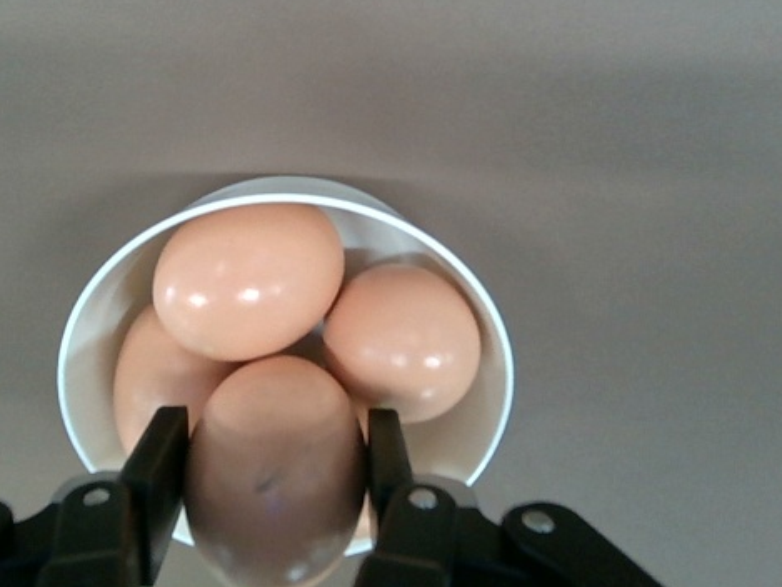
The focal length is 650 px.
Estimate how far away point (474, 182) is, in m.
0.19
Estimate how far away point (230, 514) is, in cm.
13.0
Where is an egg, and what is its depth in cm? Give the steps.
Position in the image: (249, 274)
Opposite edges: (154, 281), (340, 281)
Size in pixels = 340 - 154 = 186 px
True size: about 4.7 cm
Depth = focal length * true size / size in pixels = 650 * 4.7 / 186 = 16.4 cm
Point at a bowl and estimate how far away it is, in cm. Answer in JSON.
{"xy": [454, 447], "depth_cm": 18.0}
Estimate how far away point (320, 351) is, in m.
0.17
